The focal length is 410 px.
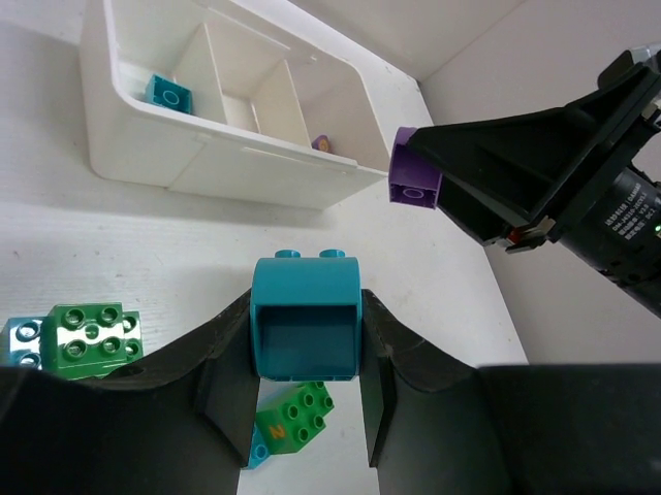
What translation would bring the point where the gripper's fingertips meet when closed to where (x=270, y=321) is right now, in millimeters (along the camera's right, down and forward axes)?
(-13, 4, -30)

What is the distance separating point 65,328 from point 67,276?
6.8cm

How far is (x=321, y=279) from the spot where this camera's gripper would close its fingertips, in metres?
0.032

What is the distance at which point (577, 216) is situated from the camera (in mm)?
217

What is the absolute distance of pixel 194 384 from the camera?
0.228 ft

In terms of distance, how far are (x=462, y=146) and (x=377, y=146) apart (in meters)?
0.200

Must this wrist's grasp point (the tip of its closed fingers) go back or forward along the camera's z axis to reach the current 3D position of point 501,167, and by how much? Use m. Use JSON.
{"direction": "forward", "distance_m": 0.072}

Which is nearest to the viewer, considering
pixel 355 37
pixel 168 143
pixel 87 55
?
pixel 168 143

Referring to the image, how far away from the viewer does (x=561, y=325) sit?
676 millimetres

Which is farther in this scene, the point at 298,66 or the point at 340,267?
the point at 298,66

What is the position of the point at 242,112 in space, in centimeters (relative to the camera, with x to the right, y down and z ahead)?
(-9.4, -14.5, 41.6)

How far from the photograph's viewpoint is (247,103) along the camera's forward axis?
427mm

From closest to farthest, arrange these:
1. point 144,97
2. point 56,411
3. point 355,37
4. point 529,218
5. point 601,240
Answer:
point 56,411 < point 529,218 < point 601,240 < point 144,97 < point 355,37

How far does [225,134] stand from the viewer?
10.34 inches

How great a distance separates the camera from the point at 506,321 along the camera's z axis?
68.0cm

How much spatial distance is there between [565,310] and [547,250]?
10.6 cm

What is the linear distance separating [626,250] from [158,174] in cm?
31.1

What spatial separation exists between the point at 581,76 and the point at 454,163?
611 mm

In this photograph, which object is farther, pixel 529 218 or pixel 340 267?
pixel 529 218

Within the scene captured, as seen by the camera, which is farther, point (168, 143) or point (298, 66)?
point (298, 66)

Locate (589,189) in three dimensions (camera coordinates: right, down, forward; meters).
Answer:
(0.137, -0.034, 0.214)

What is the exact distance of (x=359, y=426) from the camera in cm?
36.5

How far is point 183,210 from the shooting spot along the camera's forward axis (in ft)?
1.072

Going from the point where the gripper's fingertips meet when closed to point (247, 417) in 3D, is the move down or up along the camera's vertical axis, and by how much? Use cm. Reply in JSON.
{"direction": "down", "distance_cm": 2.8}

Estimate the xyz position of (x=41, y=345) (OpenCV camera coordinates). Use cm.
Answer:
(-14.5, 4.6, 19.9)

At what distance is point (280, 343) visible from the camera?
11.9cm

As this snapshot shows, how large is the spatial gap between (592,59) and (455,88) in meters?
0.244
